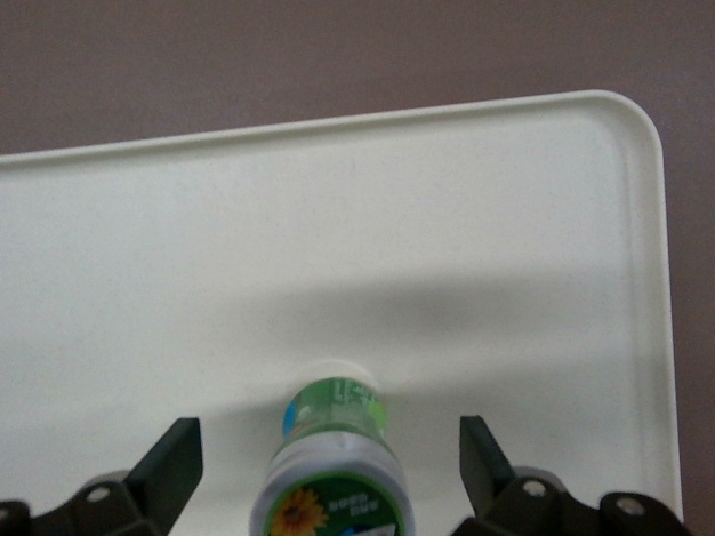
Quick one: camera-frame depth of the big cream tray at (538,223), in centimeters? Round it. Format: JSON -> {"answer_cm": 22}
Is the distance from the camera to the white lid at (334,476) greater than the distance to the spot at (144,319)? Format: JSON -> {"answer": false}
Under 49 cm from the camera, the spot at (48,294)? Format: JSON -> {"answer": true}
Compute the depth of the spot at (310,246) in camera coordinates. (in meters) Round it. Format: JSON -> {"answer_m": 0.22}
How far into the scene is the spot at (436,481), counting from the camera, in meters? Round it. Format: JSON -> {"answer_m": 0.23}
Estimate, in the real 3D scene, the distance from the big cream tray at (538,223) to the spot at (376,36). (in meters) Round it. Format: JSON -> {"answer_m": 0.12}
